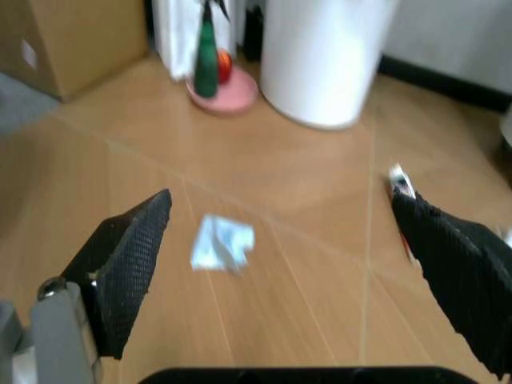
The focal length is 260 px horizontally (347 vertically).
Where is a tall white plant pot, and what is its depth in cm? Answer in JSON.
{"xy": [322, 44], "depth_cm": 63.5}
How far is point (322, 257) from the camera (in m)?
0.48
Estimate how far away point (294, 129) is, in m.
0.73
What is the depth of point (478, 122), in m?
0.91
